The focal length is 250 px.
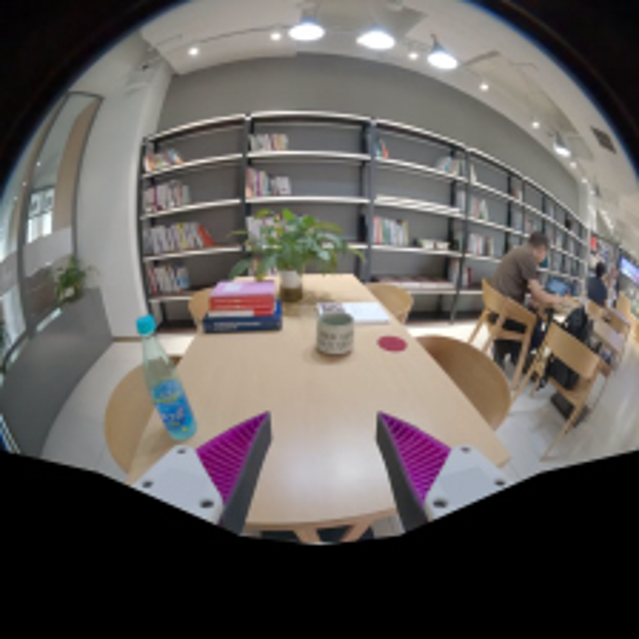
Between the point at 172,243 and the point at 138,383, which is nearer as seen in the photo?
the point at 138,383

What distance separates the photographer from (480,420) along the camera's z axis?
409 millimetres

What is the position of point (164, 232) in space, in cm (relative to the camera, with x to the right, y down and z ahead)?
(-147.8, -81.4, 190.9)

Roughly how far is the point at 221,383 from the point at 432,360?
21.28 inches

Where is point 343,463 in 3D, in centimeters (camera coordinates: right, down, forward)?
(3.7, 23.4, 35.3)

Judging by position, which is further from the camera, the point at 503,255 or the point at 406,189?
the point at 503,255

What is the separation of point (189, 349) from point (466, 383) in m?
0.86

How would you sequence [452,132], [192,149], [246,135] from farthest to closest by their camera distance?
[452,132] > [192,149] > [246,135]

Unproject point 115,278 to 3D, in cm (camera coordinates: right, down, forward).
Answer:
(-204.0, -40.4, 180.8)

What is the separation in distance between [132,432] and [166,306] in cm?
236.1

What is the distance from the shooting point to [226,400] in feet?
1.57

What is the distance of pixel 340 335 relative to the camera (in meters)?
0.61

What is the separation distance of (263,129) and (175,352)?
2.23 m

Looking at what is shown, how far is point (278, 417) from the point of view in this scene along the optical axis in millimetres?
446

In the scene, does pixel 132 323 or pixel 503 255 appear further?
pixel 503 255

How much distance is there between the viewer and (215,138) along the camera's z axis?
68.86 inches

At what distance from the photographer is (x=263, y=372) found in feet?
1.89

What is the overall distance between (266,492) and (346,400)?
0.835ft

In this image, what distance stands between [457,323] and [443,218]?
1226 mm

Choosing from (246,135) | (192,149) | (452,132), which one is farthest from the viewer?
(452,132)

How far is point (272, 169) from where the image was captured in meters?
1.99

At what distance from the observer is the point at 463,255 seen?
2.21 m

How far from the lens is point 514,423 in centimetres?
125.7
